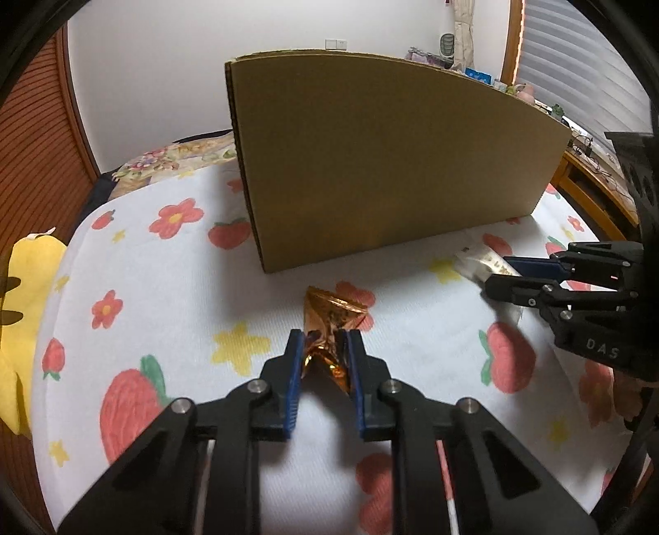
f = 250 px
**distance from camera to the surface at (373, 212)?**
around 14.2 centimetres

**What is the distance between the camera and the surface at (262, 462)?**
around 8.8 centimetres

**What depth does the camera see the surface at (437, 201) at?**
around 15.2 centimetres

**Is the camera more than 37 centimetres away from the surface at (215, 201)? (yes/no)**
no

